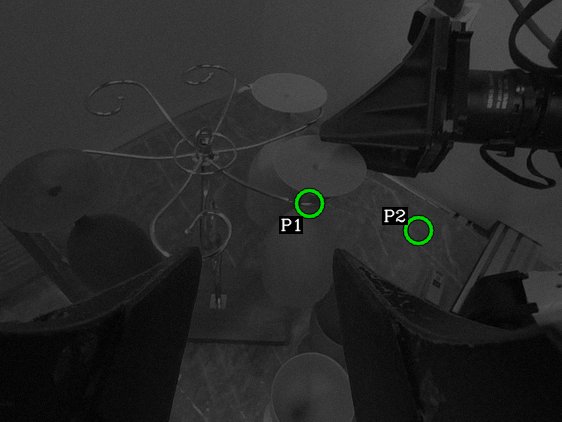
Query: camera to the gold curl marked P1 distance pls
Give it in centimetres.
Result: 27.5
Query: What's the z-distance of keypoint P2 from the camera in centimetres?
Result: 70.0
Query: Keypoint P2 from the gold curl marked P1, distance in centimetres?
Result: 49.9
